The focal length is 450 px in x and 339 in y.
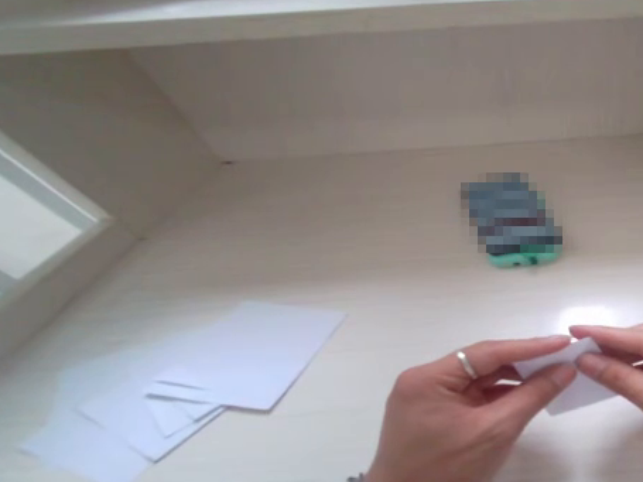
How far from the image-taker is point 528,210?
44.1 centimetres

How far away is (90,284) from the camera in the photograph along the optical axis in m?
0.56

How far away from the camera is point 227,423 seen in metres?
0.35

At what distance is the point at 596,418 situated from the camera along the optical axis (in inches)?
9.15

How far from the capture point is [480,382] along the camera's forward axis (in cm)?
24.5

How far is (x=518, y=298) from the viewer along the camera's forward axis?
349mm

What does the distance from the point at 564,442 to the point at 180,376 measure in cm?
28.4

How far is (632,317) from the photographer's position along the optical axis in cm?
28.9

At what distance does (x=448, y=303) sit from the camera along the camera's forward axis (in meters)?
0.38

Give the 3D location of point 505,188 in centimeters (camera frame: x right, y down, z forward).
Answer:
(18.4, -8.1, 47.5)

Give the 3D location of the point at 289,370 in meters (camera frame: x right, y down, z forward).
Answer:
(-0.023, 0.126, 0.372)

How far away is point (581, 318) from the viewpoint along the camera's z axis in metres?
0.31

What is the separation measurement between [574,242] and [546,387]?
236mm

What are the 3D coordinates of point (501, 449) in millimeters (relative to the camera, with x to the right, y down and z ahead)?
(73, 130, 191)
